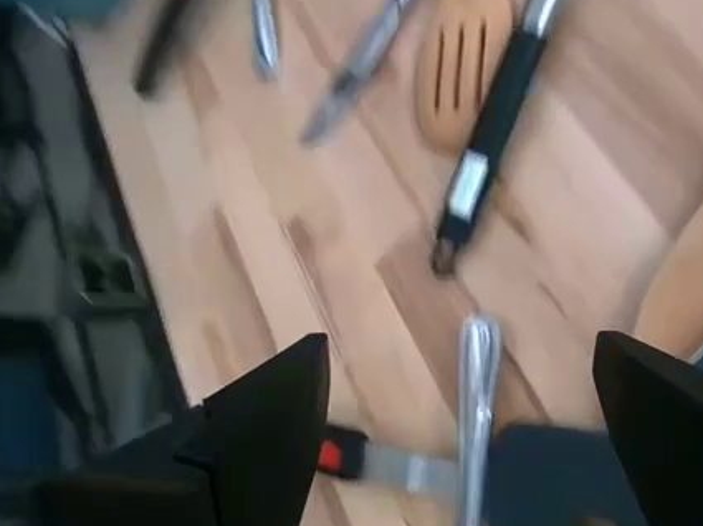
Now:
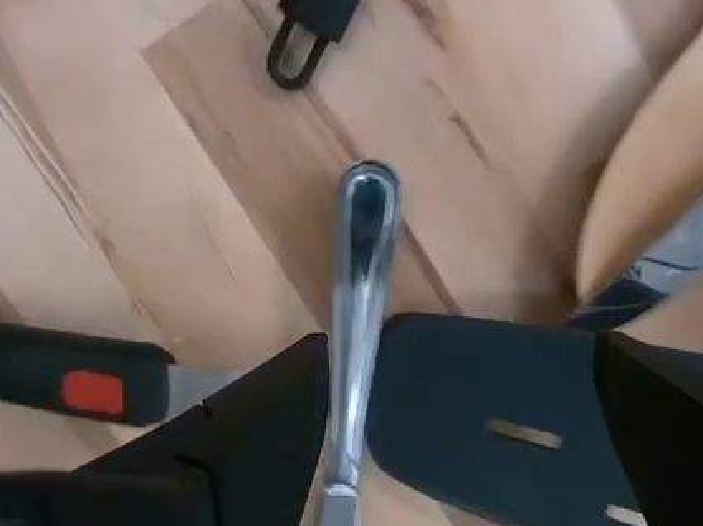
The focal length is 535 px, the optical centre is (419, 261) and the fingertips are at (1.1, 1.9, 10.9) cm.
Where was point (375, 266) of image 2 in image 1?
[483, 387]
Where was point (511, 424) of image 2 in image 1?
[584, 516]
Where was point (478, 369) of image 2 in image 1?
[556, 467]
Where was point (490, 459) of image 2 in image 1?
out of view
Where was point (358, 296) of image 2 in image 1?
[476, 410]
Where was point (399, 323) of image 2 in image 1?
[506, 431]
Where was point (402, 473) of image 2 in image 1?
out of view
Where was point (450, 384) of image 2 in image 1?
[539, 479]
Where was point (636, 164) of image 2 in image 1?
[663, 308]
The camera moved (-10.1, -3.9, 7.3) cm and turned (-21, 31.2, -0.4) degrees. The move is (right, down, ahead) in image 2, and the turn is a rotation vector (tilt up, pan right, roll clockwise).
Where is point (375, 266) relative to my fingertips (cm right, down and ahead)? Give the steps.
Same point in image 1: (483, 387)
Lens distortion: small
Corrected for the turn = (483, 387) rotated by (21, -31.2, 0.4) degrees = (174, 185)
Disparity in x = 174 − 375 = -201 px
Pixels from centre = 174 − 419 = -245 px
Depth = (focal length × move right − pixels from centre × move ahead) ÷ disparity = (535 × (-10.1) − (-245) × 7.3) ÷ (-201) = (-5403.5 − (-1788.5)) ÷ (-201) = -3615 ÷ (-201) = 18.0 cm
Right of the camera = (x − centre x) × depth ÷ focal length = (375 − 419) × 18.0 ÷ 535 = -1.5 cm
Down from the camera = (y − centre y) × depth ÷ focal length = (266 − 261) × 18.0 ÷ 535 = 0.2 cm
From the fingertips = (right, down, depth) − fingertips = (-1.5, 0.2, 18.0) − (1.1, 1.9, 10.9) = (-2.6, -1.7, 7.1) cm
Would the fingertips close on that exact spot? no
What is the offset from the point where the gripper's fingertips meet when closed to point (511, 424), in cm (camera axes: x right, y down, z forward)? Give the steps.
Same point in image 1: (584, 516)
Lens distortion: small
Corrected for the turn = (584, 516) rotated by (21, -31.2, 0.4) degrees = (279, 297)
Disparity in x = 279 − 511 = -232 px
Pixels from centre = 279 − 419 = -140 px
Depth = (focal length × move right − pixels from centre × move ahead) ÷ disparity = (535 × (-10.1) − (-140) × 7.3) ÷ (-232) = (-5403.5 − (-1022)) ÷ (-232) = -4381.5 ÷ (-232) = 18.9 cm
Right of the camera = (x − centre x) × depth ÷ focal length = (511 − 419) × 18.9 ÷ 535 = 3.3 cm
Down from the camera = (y − centre y) × depth ÷ focal length = (424 − 261) × 18.9 ÷ 535 = 5.8 cm
From the fingertips = (right, down, depth) − fingertips = (3.3, 5.8, 18.9) − (1.1, 1.9, 10.9) = (2.2, 3.9, 8.0) cm
Would the fingertips close on that exact spot? no
